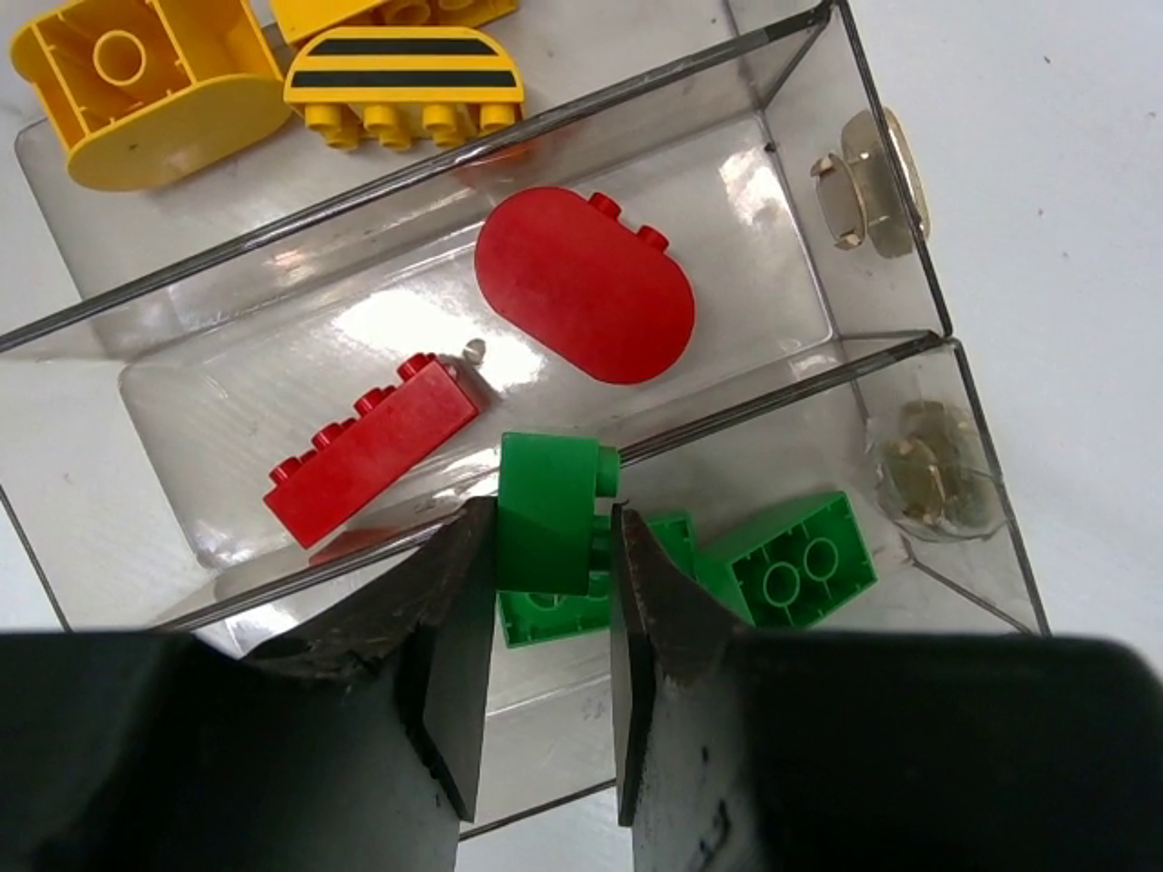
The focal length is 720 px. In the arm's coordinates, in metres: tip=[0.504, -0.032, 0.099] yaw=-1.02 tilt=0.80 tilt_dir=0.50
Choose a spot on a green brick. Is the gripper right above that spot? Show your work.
Green brick: at (551, 509)
Spot straight below the gripper: (552, 522)
Gap right in the picture ~ 0.000 m
Gap up in the picture ~ 0.004 m
Picture right, in the arm's axes = (cos(yaw), sin(yaw)) = (cos(-1.02), sin(-1.02)) = (0.523, -0.852)
Picture up, in the arm's axes = (-sin(yaw), cos(yaw)) = (0.852, 0.523)
Move = gap right * picture right + gap up * picture up = 0.000 * (0.523, -0.852) + 0.004 * (0.852, 0.523) = (0.003, 0.002) m
Goal = tip + move = (0.504, -0.032) + (0.003, 0.002) = (0.507, -0.030) m
Distance to move = sqrt(0.003**2 + 0.002**2) = 0.004 m
Lined up (within 0.02 m)? 0.004 < 0.02, so yes
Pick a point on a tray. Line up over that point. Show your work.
Tray: at (255, 391)
Spot straight below the gripper: (552, 522)
Gap right in the picture ~ -0.095 m
Gap up in the picture ~ 0.027 m
Picture right, in the arm's axes = (cos(yaw), sin(yaw)) = (cos(-1.02), sin(-1.02)) = (0.523, -0.852)
Picture up, in the arm's axes = (-sin(yaw), cos(yaw)) = (0.852, 0.523)
Move = gap right * picture right + gap up * picture up = -0.095 * (0.523, -0.852) + 0.027 * (0.852, 0.523) = (-0.027, 0.095) m
Goal = tip + move = (0.504, -0.032) + (-0.027, 0.095) = (0.477, 0.063) m
Distance to move = sqrt((-0.027)**2 + 0.095**2) = 0.099 m
Lined up to begin with (within 0.02 m)? 0.099 >= 0.02, so no
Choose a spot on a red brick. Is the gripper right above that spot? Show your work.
Red brick: at (373, 473)
Spot straight below the gripper: (552, 522)
Gap right in the picture ~ -0.049 m
Gap up in the picture ~ 0.004 m
Picture right, in the arm's axes = (cos(yaw), sin(yaw)) = (cos(-1.02), sin(-1.02)) = (0.523, -0.852)
Picture up, in the arm's axes = (-sin(yaw), cos(yaw)) = (0.852, 0.523)
Move = gap right * picture right + gap up * picture up = -0.049 * (0.523, -0.852) + 0.004 * (0.852, 0.523) = (-0.022, 0.044) m
Goal = tip + move = (0.504, -0.032) + (-0.022, 0.044) = (0.482, 0.012) m
Distance to move = sqrt((-0.022)**2 + 0.044**2) = 0.049 m
Lined up (within 0.02 m)? 0.049 >= 0.02, so no
